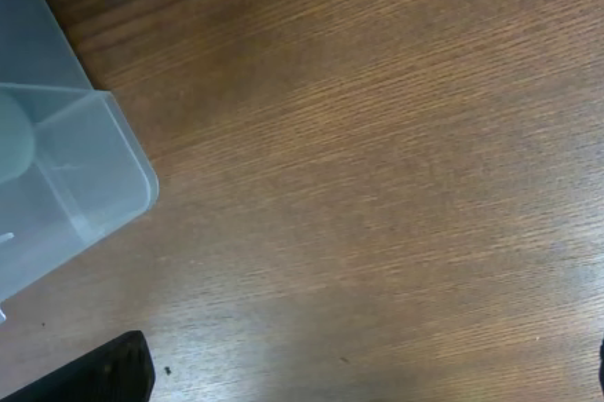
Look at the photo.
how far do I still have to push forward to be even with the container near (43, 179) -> Roughly 19.5cm.
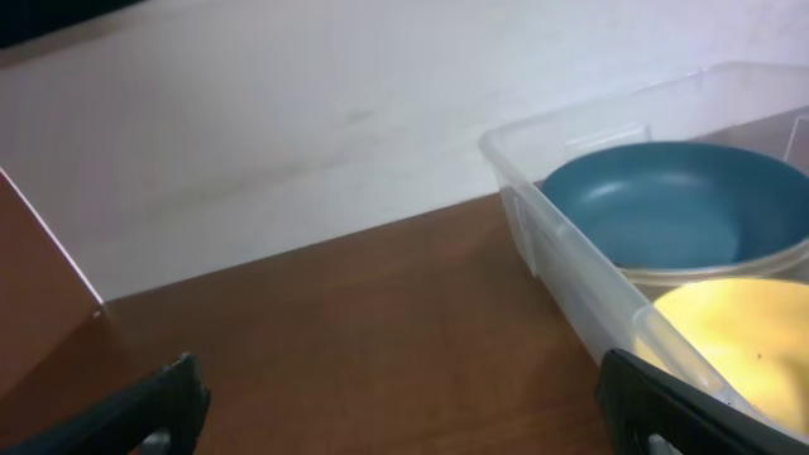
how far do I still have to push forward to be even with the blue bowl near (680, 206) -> Roughly 29.4cm.
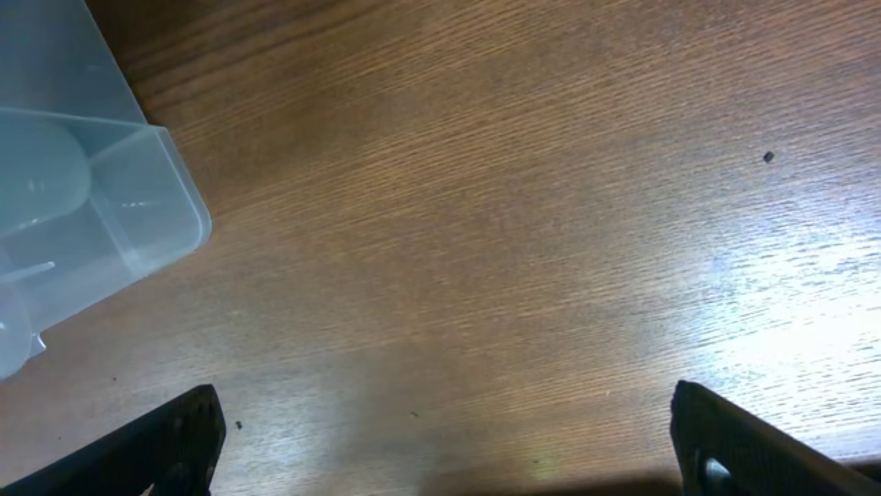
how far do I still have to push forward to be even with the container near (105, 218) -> Roughly 19.9cm.
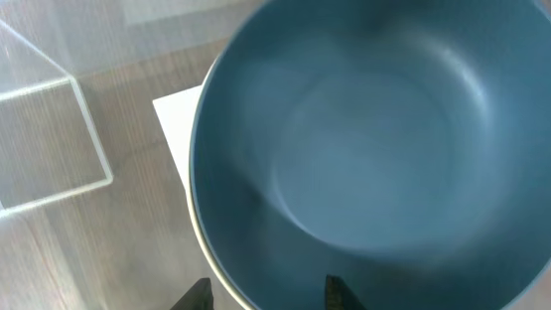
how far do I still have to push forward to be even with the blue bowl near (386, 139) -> Roughly 13.6cm.
